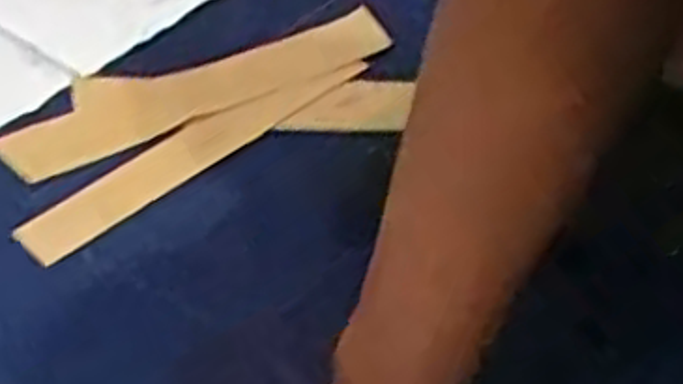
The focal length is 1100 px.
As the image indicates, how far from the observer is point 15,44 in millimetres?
725

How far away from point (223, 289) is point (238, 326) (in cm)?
2.6

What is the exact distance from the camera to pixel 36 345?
1.799 ft

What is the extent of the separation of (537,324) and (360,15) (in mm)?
338

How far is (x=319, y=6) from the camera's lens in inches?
29.97

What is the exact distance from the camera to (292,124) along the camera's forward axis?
0.67 meters

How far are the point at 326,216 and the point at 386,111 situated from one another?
9.4cm

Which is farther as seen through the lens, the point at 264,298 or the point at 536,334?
the point at 264,298

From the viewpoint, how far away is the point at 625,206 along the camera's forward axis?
460 millimetres

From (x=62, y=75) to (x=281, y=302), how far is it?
234 millimetres

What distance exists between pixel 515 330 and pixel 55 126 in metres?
0.33

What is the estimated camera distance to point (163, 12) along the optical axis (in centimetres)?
76.0

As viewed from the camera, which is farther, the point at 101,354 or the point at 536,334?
the point at 101,354

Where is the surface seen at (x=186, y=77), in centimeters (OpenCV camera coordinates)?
(-9.9, -7.3, 69.7)

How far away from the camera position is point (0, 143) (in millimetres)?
647

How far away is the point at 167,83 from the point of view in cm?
69.2

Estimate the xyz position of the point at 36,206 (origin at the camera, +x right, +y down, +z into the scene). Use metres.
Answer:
(-0.171, 0.009, 0.605)

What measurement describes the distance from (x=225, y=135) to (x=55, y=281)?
0.14 m

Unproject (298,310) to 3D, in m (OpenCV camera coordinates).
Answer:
(-0.023, 0.061, 0.577)

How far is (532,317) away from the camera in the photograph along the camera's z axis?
466 mm
